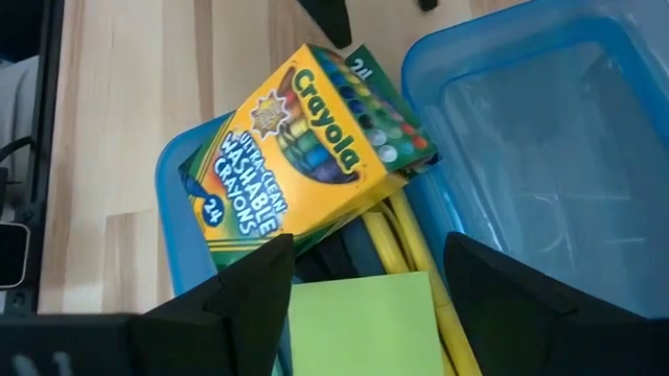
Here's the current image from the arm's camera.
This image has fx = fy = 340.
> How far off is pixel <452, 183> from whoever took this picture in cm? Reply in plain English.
I'd say 19.3 centimeters.
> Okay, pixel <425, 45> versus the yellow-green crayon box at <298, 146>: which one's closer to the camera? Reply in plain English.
The yellow-green crayon box at <298, 146> is closer to the camera.
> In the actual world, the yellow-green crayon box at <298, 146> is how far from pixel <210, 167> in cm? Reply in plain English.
Close to 5.4 centimeters.
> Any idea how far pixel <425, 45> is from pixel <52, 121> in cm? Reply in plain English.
I get 29.0 centimeters.
